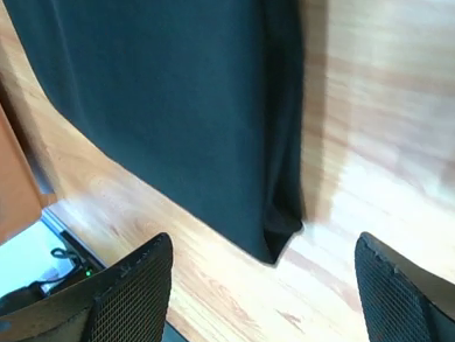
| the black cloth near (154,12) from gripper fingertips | 10.3 centimeters |
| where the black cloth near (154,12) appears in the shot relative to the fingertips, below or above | above |
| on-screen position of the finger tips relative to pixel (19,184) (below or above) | below |
